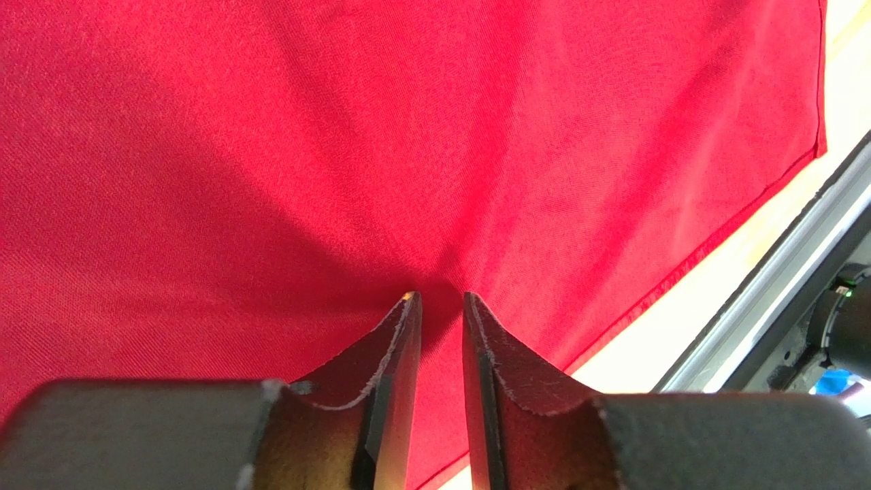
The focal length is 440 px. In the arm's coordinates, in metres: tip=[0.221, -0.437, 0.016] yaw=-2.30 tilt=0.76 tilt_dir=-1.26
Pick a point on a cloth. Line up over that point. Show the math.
Cloth: at (286, 160)
Going straight down, the gripper lands at: (427, 296)
Error right in the image ~ -0.045 m
Error up in the image ~ 0.048 m
Image right, in the arm's axes = (cos(yaw), sin(yaw)) = (cos(-2.30), sin(-2.30)) = (-0.666, -0.746)
Image up, in the arm's axes = (-sin(yaw), cos(yaw)) = (0.746, -0.666)
Move = error right * image right + error up * image up = -0.045 * (-0.666, -0.746) + 0.048 * (0.746, -0.666) = (0.066, 0.002) m
New position = tip + move = (0.221, -0.437) + (0.066, 0.002) = (0.287, -0.435) m
Length of the move = sqrt(0.066**2 + 0.002**2) = 0.066 m
Lined up already (within 0.02 m)? 0.066 >= 0.02, so no
